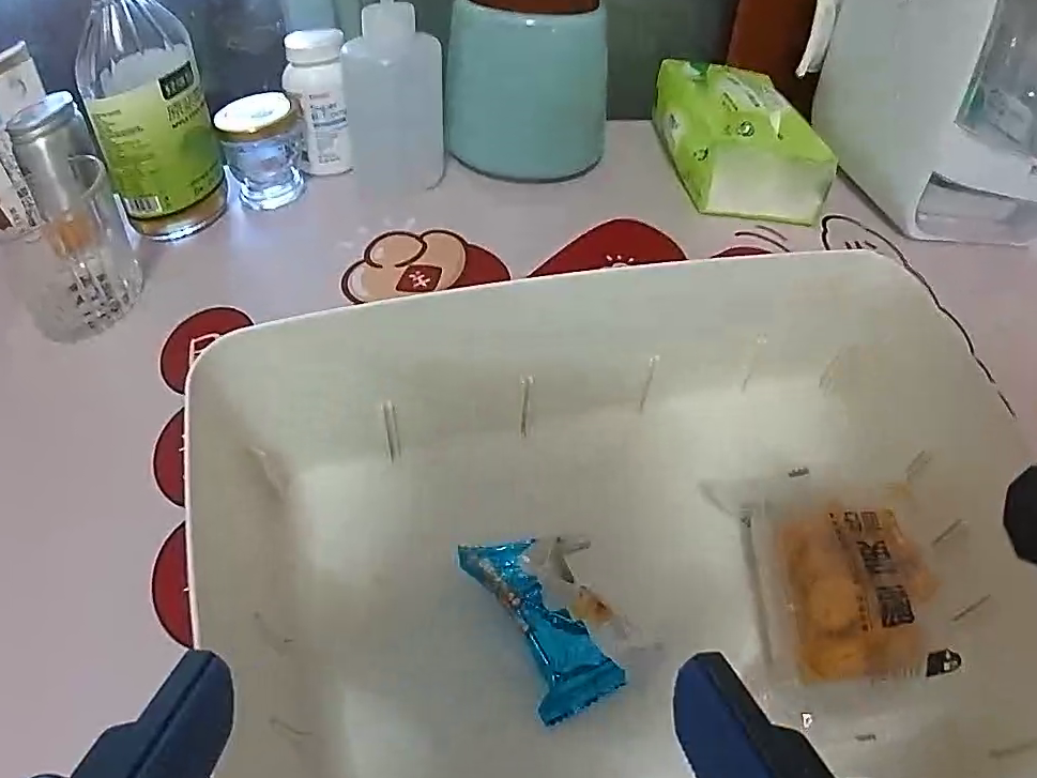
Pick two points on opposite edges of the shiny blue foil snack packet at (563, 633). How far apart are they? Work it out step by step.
True size ≈ 6.7 cm
Edge pixels: (515, 541), (598, 700)
Size in pixels = √((598 − 515)² + (700 − 541)²) = 179 px
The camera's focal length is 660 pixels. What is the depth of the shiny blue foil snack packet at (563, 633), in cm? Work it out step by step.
Depth = focal length × true size / size in pixels = 660 × 6.7 / 179 = 24.7 cm
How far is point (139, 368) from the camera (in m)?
0.33
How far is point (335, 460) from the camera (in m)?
0.28
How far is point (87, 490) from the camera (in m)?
0.29
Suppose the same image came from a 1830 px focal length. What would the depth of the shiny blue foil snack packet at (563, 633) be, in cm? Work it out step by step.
Depth = focal length × true size / size in pixels = 1830 × 6.7 / 179 = 68.5 cm
